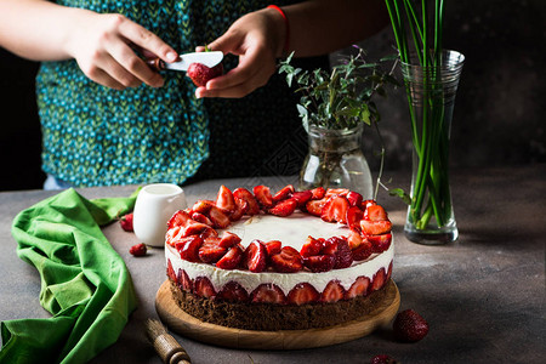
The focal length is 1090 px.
**Question:** How wide do my fingers need to spread to hold the glass jar seen at 336,161? [m]
**Answer:** 0.10 metres

**Question:** For this image, determine the depth of the glass vase seen at 431,148. [m]
**Answer:** 1.25 metres

**Question:** How wide must the gripper open to fit around the small knife? [m]
**Answer:** 0.02 metres

**Question:** Along its longest axis, how long is the red bracelet? [m]
**Answer:** 0.07 metres

**Question:** Give me the longest visible dimension of the glass vase seen at 431,148. [m]
**Answer:** 0.22 metres

